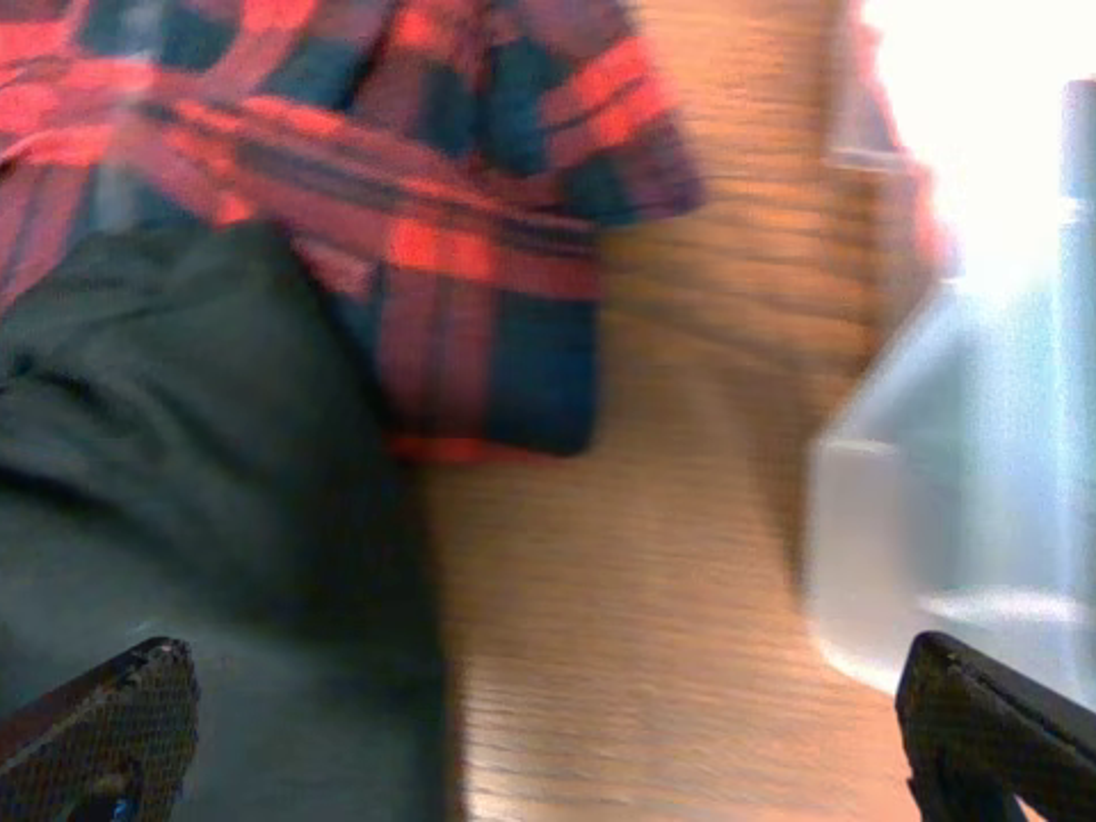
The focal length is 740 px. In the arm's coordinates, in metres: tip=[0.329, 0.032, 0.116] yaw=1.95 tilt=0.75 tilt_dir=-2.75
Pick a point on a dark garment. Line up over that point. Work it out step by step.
Dark garment: pixel (144, 492)
Where the gripper would land: (532, 655)
Offset right in the image ≈ -0.093 m
Offset up in the image ≈ 0.037 m
Image right, in the arm's axes = (cos(yaw), sin(yaw)) = (cos(1.95), sin(1.95)) = (-0.370, 0.929)
Image up, in the arm's axes = (-sin(yaw), cos(yaw)) = (-0.929, -0.370)
Move = offset right × image right + offset up × image up = -0.093 × (-0.370, 0.929) + 0.037 × (-0.929, -0.370) = (0.000, -0.100) m
Goal = tip + move = (0.329, 0.032) + (0.000, -0.100) = (0.329, -0.068) m
Length of the move = √(0.000² + (-0.100)²) = 0.100 m
Lined up to begin with (within 0.02 m)? 0.100 ≥ 0.02, so no
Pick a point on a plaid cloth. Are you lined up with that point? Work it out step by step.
Plaid cloth: pixel (444, 133)
Where the gripper would land: (532, 655)
Offset right in the image ≈ -0.028 m
Offset up in the image ≈ 0.147 m
Image right, in the arm's axes = (cos(yaw), sin(yaw)) = (cos(1.95), sin(1.95)) = (-0.370, 0.929)
Image up, in the arm's axes = (-sin(yaw), cos(yaw)) = (-0.929, -0.370)
Move = offset right × image right + offset up × image up = -0.028 × (-0.370, 0.929) + 0.147 × (-0.929, -0.370) = (-0.126, -0.080) m
Goal = tip + move = (0.329, 0.032) + (-0.126, -0.080) = (0.203, -0.048) m
Length of the move = √((-0.126)² + (-0.080)²) = 0.149 m
Lined up (within 0.02 m)? 0.149 ≥ 0.02, so no
